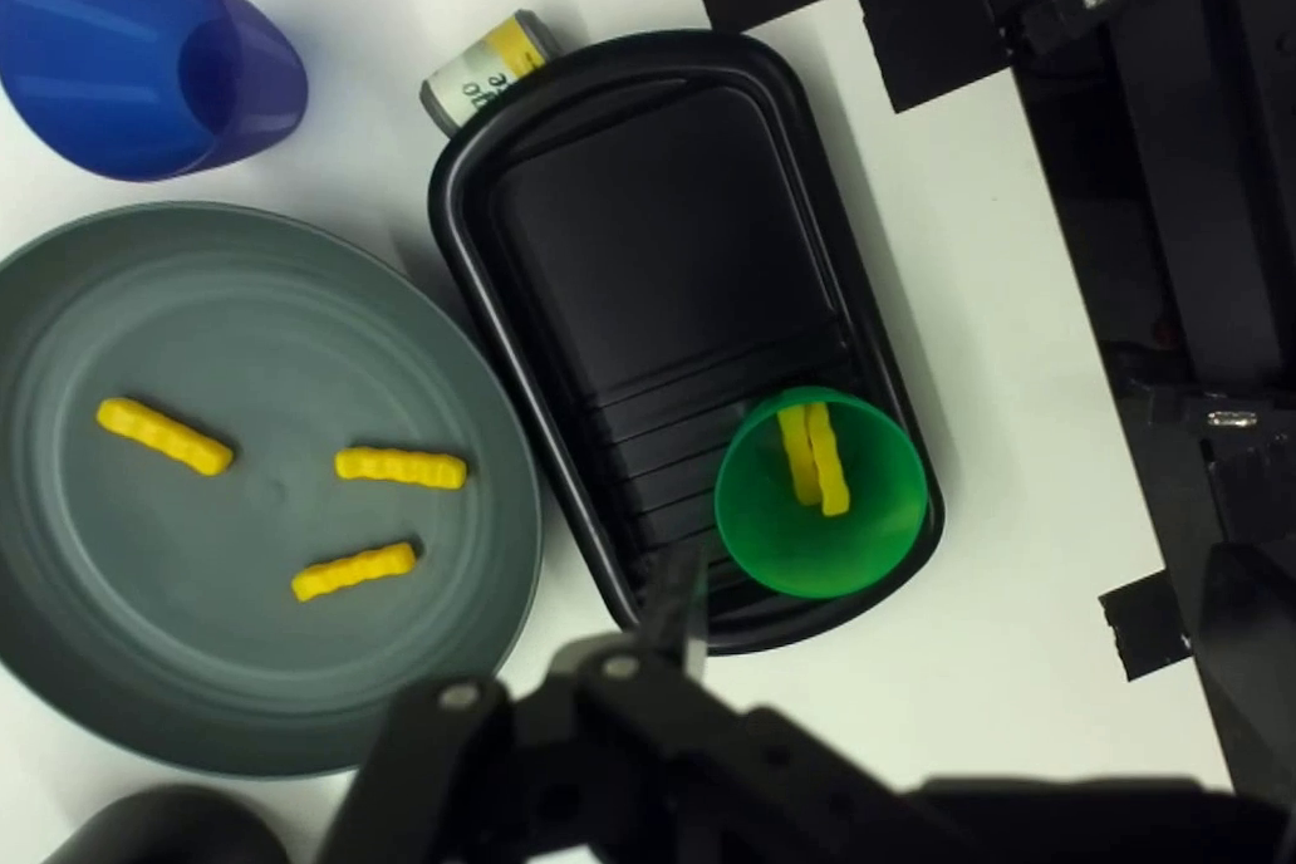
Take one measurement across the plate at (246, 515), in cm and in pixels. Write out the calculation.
Real size ≈ 25.1 cm
Edge pixels: (253, 210), (253, 776)
Size in the image = 776 - 210 = 566 px
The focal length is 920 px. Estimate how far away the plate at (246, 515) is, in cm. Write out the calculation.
Distance from the camera = focal length · real size / size in the image = 920 · 25.1 / 566 = 40.8 cm
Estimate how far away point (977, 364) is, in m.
0.411
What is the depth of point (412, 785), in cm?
9.4
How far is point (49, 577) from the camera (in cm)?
40.7
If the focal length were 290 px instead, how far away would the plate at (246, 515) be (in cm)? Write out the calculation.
Distance from the camera = focal length · real size / size in the image = 290 · 25.1 / 566 = 12.9 cm
